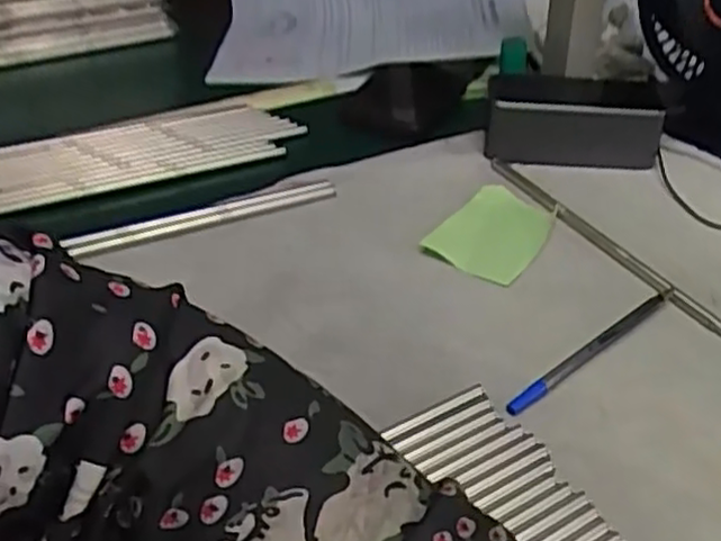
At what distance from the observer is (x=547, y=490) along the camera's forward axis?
33.8 centimetres

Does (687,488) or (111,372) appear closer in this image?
(111,372)

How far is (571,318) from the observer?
43.2 centimetres

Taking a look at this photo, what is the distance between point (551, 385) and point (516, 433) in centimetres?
4.4

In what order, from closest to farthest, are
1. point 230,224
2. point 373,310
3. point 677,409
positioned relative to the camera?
point 677,409, point 373,310, point 230,224

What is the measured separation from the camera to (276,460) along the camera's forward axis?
0.223 m

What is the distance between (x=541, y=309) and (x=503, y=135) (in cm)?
20.1

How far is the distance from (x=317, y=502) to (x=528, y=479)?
0.510ft

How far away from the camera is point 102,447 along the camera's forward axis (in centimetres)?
22.0

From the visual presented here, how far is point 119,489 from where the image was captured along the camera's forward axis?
8.65 inches

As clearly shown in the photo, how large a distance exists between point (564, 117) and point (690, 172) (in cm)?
11.0

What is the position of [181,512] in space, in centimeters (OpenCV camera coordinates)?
(-5.1, 6.9, 22.3)

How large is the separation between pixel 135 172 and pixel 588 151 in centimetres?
34.6

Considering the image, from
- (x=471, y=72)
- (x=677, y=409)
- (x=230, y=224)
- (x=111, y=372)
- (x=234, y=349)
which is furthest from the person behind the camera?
(x=471, y=72)

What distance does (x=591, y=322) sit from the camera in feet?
1.405

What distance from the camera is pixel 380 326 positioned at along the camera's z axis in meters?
0.444

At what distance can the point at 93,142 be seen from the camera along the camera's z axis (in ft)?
2.077

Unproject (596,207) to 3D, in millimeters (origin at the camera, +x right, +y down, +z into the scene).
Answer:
(183, -49, 592)

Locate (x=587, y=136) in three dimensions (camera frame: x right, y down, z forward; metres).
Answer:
(0.176, -0.103, 0.597)

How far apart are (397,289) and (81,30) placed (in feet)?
1.929

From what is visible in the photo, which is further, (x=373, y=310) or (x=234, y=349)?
(x=373, y=310)

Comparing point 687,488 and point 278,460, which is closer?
point 278,460

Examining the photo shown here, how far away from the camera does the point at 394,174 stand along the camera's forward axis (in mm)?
584
